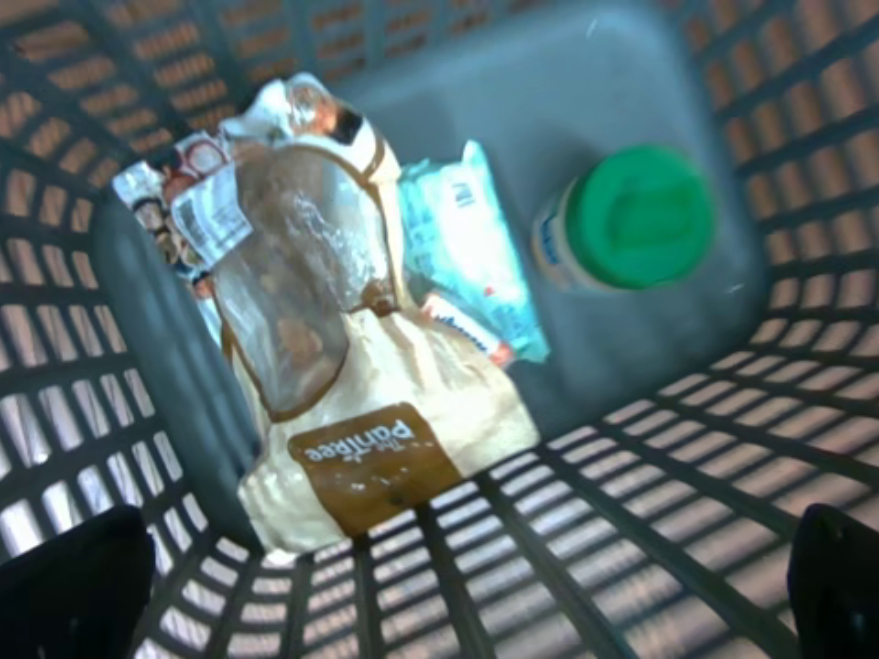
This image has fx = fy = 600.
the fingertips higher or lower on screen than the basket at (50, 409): Lower
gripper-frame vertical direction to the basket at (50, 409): Down
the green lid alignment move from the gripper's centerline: Right 9.2 cm; up 0.1 cm
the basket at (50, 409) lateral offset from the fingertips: Left 15.1 cm
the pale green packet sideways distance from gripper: Right 0.9 cm
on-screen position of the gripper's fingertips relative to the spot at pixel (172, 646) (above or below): Above
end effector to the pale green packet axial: 24.0 cm
